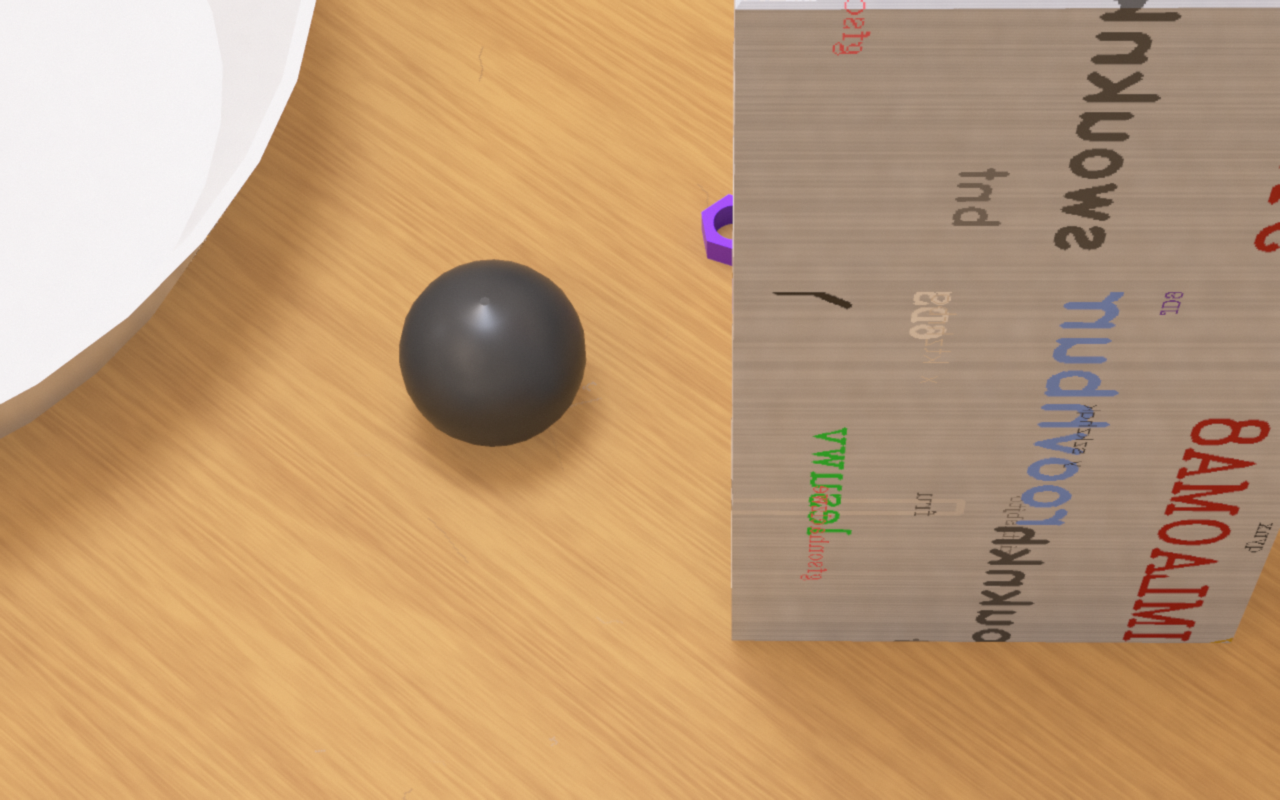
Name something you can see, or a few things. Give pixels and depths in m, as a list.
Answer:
- ball (492, 353): 0.451 m

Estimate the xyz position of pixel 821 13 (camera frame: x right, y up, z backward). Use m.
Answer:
(0.023, 0.049, -0.299)

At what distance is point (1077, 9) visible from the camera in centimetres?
29.7

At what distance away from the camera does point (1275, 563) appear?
46.1 cm

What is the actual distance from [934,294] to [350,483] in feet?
0.538

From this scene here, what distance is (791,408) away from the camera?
381 millimetres

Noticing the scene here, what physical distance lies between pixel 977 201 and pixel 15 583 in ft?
0.742

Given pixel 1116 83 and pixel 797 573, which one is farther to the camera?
pixel 797 573

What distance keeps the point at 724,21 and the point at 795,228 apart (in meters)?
0.206

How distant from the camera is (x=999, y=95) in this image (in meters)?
0.312

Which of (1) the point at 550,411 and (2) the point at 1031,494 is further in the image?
(1) the point at 550,411

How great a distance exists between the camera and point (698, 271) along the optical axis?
501mm

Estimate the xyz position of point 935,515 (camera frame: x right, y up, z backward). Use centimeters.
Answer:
(5.1, -2.0, -41.1)

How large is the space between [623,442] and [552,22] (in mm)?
111

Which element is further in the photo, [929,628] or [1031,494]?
[929,628]

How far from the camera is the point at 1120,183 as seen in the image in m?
0.328

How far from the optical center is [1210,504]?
406 millimetres

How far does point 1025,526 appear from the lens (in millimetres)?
414
